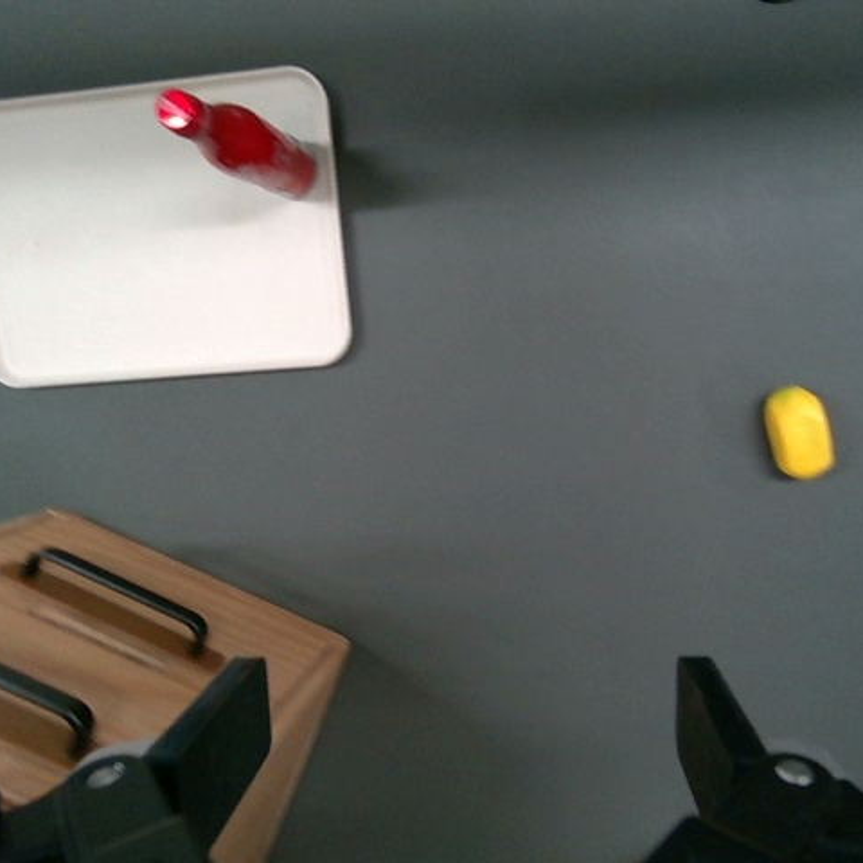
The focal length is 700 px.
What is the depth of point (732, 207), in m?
0.605
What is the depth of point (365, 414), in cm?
66.2
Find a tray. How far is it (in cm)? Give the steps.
Position in the image: (142, 254)
Endpoints: (131, 85), (165, 376)
Size in pixels = sqrt((165 - 131)^2 + (376 - 85)^2) = 293 px
True size: about 27.0 cm
Depth = focal length * true size / size in pixels = 700 * 27.0 / 293 = 64.5 cm
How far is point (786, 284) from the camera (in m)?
0.611
